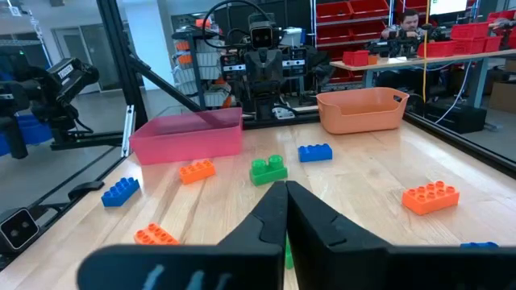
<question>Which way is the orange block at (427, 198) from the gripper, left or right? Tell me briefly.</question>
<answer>Hmm, right.</answer>
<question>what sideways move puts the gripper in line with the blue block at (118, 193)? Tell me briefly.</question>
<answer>Best guess: 9.7 inches left.</answer>
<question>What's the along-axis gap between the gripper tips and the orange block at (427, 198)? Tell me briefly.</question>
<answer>7.7 inches forward.</answer>
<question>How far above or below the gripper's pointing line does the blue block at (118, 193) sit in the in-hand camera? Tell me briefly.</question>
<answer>Approximately 6.7 inches down.</answer>
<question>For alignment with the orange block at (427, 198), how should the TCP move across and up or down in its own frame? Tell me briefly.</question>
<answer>Shift 8.2 inches right and 5.0 inches down.</answer>
